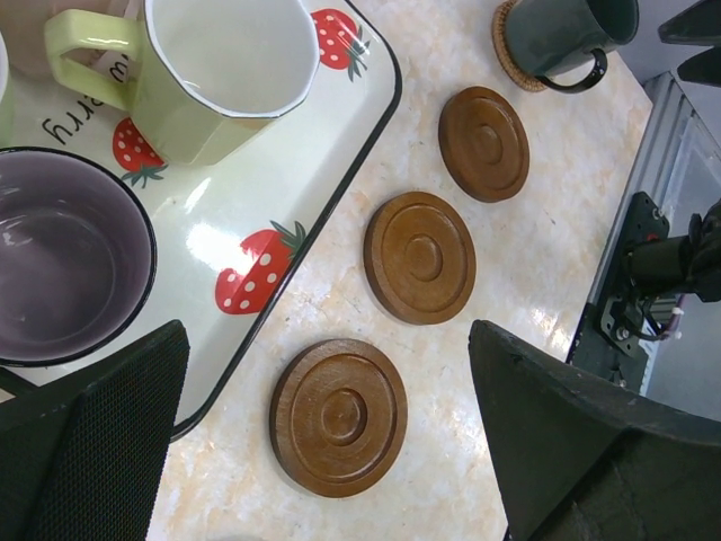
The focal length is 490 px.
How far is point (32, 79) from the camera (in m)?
0.28
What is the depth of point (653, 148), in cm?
62.6
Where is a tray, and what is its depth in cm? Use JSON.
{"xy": [238, 211], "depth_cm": 33.1}
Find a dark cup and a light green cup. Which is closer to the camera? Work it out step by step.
Dark cup: pixel (563, 33), depth ≈ 44.2 cm
Light green cup: pixel (222, 53), depth ≈ 27.9 cm
Depths: 27.9 < 44.2
Answer: light green cup
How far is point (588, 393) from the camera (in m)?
0.09
